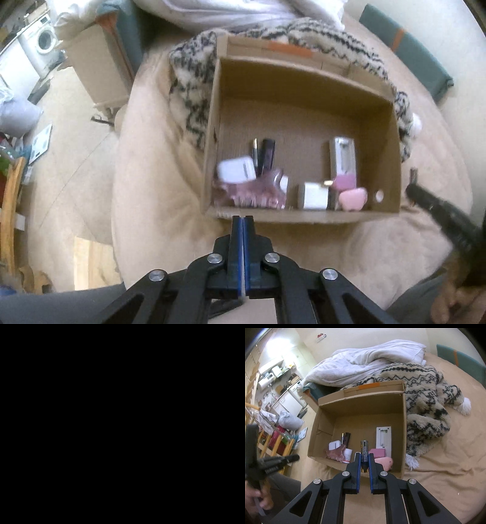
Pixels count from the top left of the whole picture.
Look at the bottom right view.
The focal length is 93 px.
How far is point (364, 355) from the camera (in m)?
0.539
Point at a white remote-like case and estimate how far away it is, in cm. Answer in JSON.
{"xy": [383, 438], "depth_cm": 26.3}
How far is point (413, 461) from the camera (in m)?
0.218
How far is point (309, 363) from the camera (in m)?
2.256
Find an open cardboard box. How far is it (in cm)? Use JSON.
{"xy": [404, 433], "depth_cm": 16.2}
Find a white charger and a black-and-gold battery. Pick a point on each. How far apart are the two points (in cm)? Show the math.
White charger: pixel (334, 445), depth ~ 32.4 cm
Black-and-gold battery: pixel (364, 448), depth ~ 12.3 cm
Gap across the image ~ 11.2 cm
Depth gap = 32.4 - 12.3 = 20.1 cm
Distance = sqrt(gap across the image**2 + depth gap**2) = sqrt(11.2**2 + 20.1**2) = 23.0 cm
